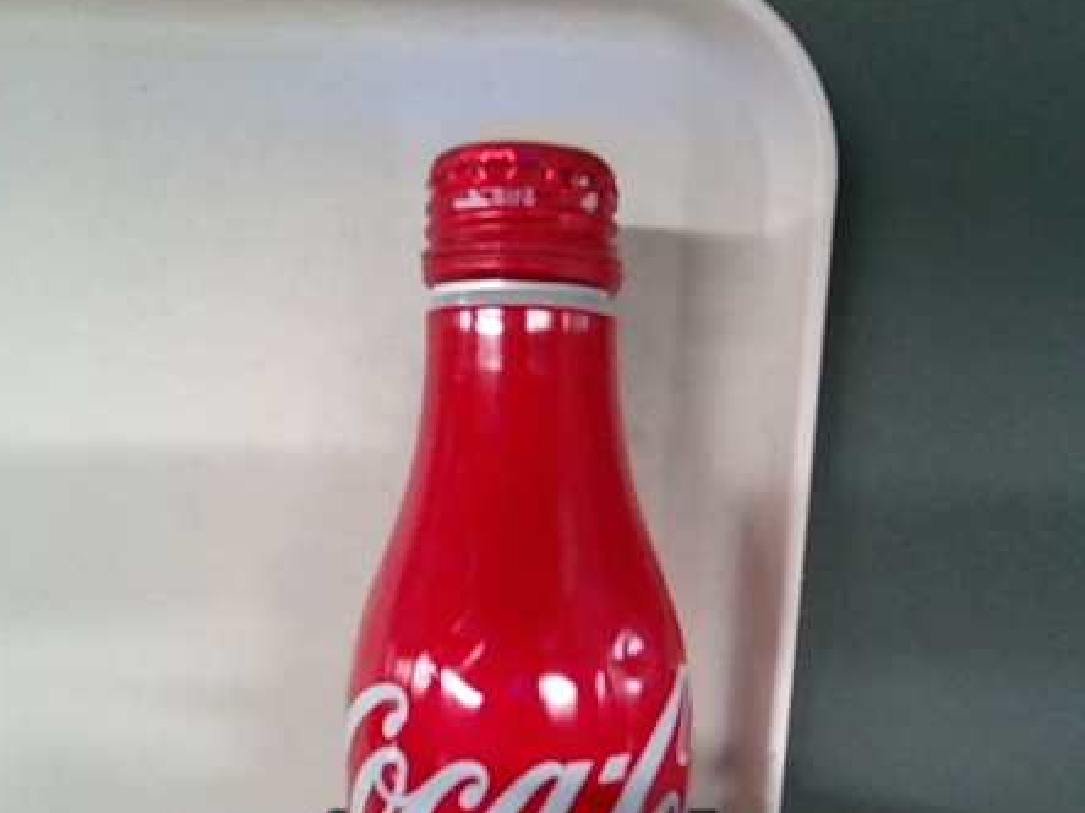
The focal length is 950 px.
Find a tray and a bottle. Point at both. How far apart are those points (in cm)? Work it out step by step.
Tray: at (99, 189), depth ≈ 17.5 cm
Bottle: at (518, 716), depth ≈ 12.0 cm
Offset in the image plane ≈ 11.9 cm
Depth offset = 17.5 − 12.0 = 5.5 cm
Distance = √(offset in the image plane² + depth offset²) = √(11.9² + 5.5²) = 13.1 cm
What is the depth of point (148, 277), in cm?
17.7
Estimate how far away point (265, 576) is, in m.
0.182
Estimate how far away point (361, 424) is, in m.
0.178
